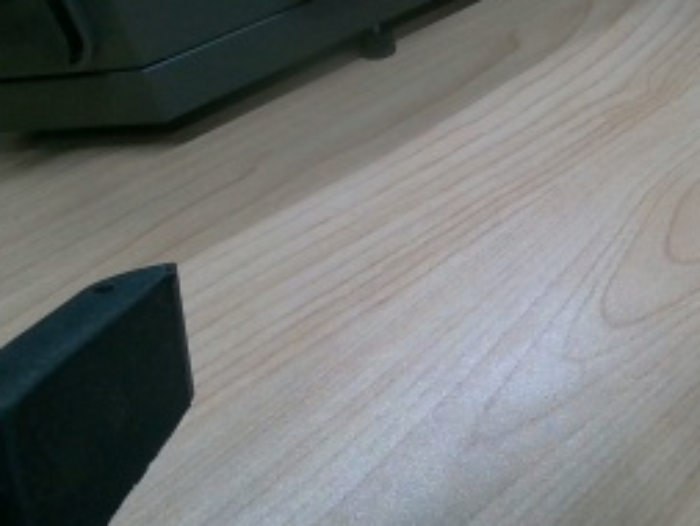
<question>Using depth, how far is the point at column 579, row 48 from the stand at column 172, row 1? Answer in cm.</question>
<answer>About 11.6 centimetres apart.</answer>
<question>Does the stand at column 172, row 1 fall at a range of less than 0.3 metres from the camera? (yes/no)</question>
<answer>yes</answer>
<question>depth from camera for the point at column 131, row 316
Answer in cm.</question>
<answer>Looks like 6.4 centimetres.</answer>
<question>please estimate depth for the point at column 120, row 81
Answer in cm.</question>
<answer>That's 15.5 centimetres.</answer>
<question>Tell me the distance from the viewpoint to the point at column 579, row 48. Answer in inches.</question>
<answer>Approximately 6.9 inches.</answer>
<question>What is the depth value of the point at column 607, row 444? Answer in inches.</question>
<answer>Depth: 3.6 inches.</answer>
